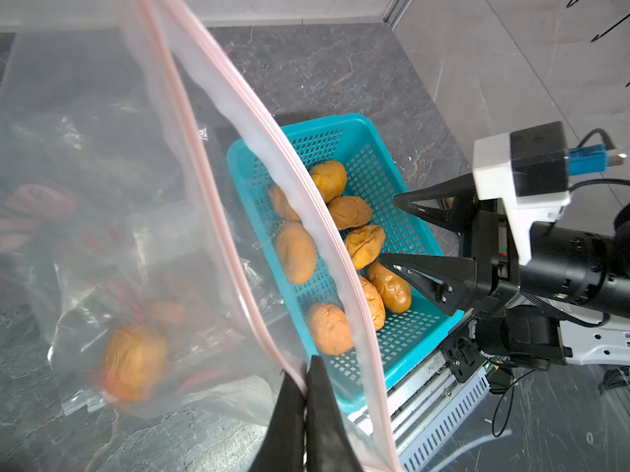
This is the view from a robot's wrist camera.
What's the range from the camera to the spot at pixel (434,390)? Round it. The camera is 19 in from the spot at pixel (434,390).
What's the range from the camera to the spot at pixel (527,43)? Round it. The camera is 22 in from the spot at pixel (527,43).
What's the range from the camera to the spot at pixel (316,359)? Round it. The camera is 4 in from the spot at pixel (316,359).
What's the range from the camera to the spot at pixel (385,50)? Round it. The camera is 28 in from the spot at pixel (385,50).
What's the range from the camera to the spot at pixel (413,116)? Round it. The camera is 26 in from the spot at pixel (413,116).
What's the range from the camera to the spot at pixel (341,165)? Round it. The camera is 18 in from the spot at pixel (341,165).
